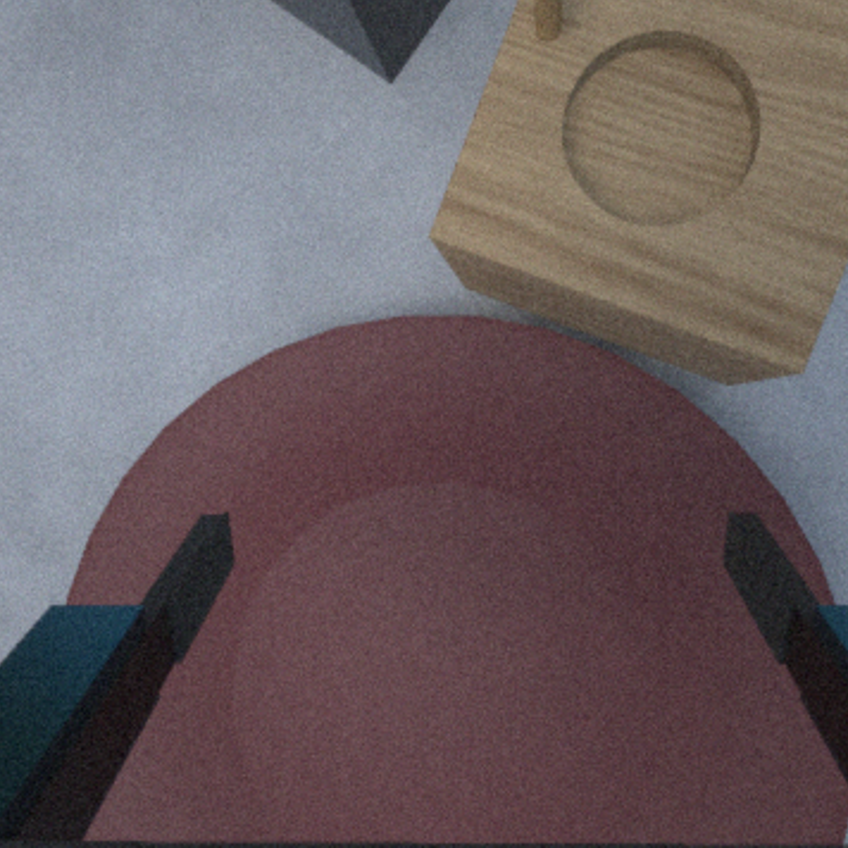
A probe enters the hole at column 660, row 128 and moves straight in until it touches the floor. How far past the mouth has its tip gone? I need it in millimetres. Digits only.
8

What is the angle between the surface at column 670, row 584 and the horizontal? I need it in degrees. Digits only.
19

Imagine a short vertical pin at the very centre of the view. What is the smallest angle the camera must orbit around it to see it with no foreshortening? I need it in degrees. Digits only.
81

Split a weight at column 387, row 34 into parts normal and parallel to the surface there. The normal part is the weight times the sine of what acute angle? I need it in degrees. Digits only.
0

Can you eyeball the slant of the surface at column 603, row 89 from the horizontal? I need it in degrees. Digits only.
1

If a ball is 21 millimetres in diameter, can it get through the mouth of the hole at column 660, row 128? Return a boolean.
True

